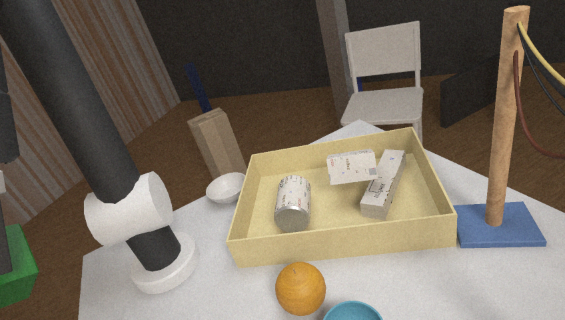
**From this vantage point, how far off is pixel (454,311) in inches? Write numbers in words.**
nineteen inches

**Depth estimate for the box at (352,167), please. Report lengths in inches. Write numbers in words.**
twenty-six inches

**From the camera's point of view, is the bowl at (226,188) more than 22 inches away? True or false?**
true

**Is the can at (293,204) further away from the camera than pixel (439,220)? True or false?**
true

**Relative to pixel (69,149), how far back does pixel (179,270) sit in inches? Write numbers in words.**
four inches

**What depth does the camera see pixel (96,178) at in inches? Write numbers in words.**
twenty-two inches

**What's the camera's distance to pixel (162,217) in inches? Write numbers in words.**
twenty-four inches

